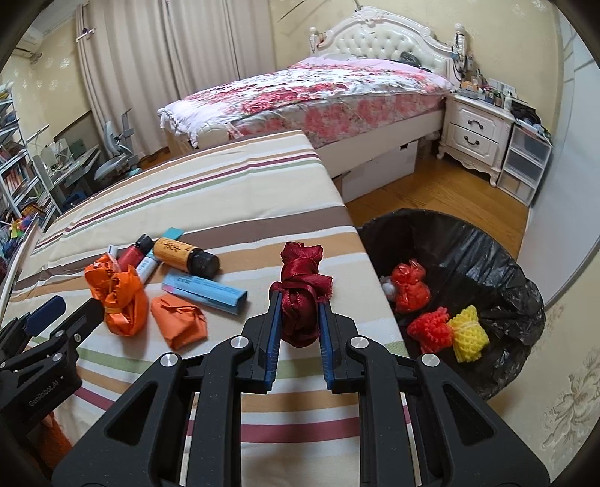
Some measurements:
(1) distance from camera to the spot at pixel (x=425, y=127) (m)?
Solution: It's about 1.227 m away.
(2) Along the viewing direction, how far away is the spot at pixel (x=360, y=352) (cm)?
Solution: That's 7.0 cm.
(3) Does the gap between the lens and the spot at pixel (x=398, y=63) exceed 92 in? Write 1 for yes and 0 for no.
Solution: 0
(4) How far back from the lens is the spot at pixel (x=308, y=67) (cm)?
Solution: 183.9 cm or so.
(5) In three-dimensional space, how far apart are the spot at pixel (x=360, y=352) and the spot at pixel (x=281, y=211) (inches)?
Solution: I'd say 6.8 in.
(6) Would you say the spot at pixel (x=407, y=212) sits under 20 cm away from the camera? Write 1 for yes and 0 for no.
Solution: 0
